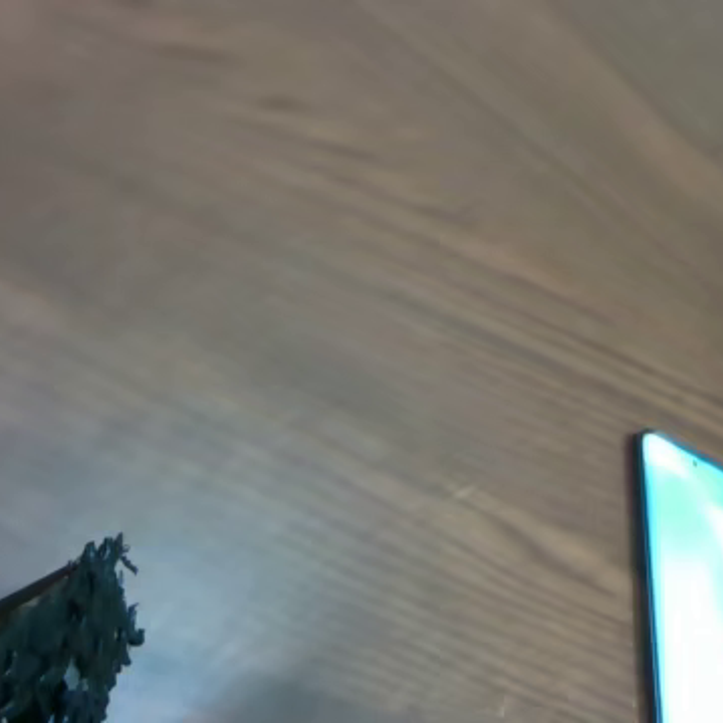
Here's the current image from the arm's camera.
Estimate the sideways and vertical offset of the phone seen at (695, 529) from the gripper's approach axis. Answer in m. right by 0.109 metres, then down by 0.114 metres
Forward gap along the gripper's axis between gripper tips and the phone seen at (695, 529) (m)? 0.148 metres
